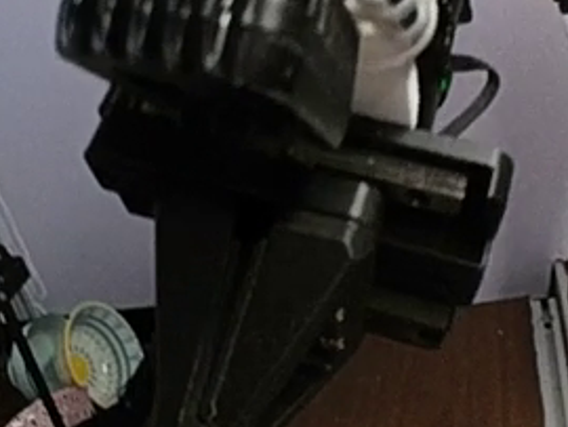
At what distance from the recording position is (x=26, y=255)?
962mm

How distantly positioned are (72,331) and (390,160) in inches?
24.86

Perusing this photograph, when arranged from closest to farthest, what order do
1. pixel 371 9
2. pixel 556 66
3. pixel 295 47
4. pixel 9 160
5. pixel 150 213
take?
pixel 295 47, pixel 371 9, pixel 150 213, pixel 556 66, pixel 9 160

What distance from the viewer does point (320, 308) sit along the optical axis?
144 mm

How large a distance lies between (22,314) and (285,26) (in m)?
0.99

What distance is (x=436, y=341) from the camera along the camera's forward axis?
0.19m

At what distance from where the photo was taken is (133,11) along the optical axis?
0.08m

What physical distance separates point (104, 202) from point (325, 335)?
772 millimetres

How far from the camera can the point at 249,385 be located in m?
0.14

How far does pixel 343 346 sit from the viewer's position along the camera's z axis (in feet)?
0.59

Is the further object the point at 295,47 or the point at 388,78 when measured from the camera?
the point at 388,78

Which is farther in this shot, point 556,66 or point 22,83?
point 22,83

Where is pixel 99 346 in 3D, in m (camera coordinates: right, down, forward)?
(-0.199, 0.146, 0.747)

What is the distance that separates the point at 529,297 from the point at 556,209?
99mm

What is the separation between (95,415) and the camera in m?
0.61

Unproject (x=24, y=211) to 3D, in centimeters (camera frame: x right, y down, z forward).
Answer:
(-35.5, -0.2, 92.5)

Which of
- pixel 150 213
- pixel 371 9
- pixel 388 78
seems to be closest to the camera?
pixel 371 9

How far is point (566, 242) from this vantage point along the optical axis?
0.74 m

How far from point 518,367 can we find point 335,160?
0.57 meters

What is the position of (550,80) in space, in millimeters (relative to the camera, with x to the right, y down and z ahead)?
(269, -128, 670)

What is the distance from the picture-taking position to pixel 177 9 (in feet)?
0.26

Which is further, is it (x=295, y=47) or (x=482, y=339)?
(x=482, y=339)

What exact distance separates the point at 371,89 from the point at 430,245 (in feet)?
0.14
